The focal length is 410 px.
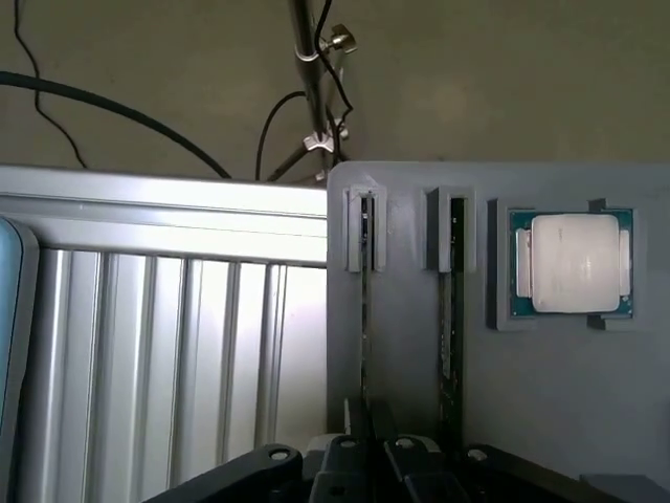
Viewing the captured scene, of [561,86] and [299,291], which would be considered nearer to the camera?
[299,291]

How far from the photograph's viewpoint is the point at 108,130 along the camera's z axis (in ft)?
3.485

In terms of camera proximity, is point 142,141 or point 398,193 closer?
point 398,193

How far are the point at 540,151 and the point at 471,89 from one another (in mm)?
239

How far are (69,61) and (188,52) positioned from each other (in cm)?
31.4

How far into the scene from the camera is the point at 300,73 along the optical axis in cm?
40.0

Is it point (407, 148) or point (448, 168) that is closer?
point (448, 168)

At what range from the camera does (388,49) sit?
105.0 cm

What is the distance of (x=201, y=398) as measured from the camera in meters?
0.195

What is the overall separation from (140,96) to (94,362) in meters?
1.058

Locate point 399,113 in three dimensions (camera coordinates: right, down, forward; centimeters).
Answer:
(16.6, -36.4, 105.0)

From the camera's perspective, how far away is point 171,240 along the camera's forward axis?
0.642 ft

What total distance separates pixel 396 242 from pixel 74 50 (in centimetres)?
124.3

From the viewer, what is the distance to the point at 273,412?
195 millimetres

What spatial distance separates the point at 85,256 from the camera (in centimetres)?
19.5

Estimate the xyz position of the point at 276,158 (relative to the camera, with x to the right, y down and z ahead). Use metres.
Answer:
(-0.147, -0.250, 1.055)

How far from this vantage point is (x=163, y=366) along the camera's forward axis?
0.639ft
